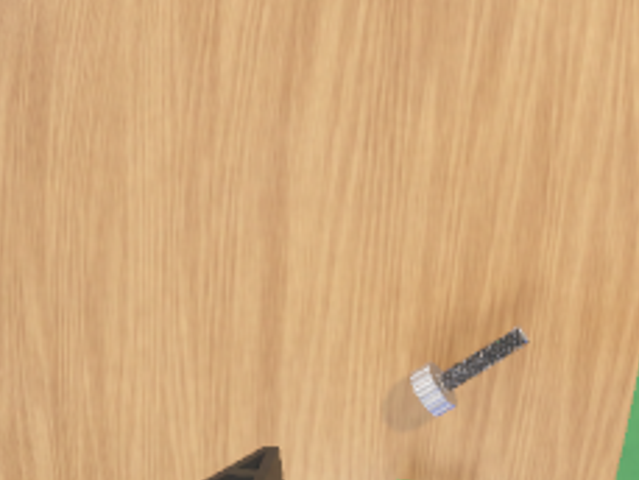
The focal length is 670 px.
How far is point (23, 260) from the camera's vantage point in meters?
0.218

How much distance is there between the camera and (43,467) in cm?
23.0

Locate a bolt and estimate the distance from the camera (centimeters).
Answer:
(442, 383), 17.4 centimeters

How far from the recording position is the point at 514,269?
0.572ft

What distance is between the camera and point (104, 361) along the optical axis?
21.4 centimetres

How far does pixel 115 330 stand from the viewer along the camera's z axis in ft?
0.692

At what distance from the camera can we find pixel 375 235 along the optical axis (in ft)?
0.602

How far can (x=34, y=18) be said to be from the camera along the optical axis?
205mm
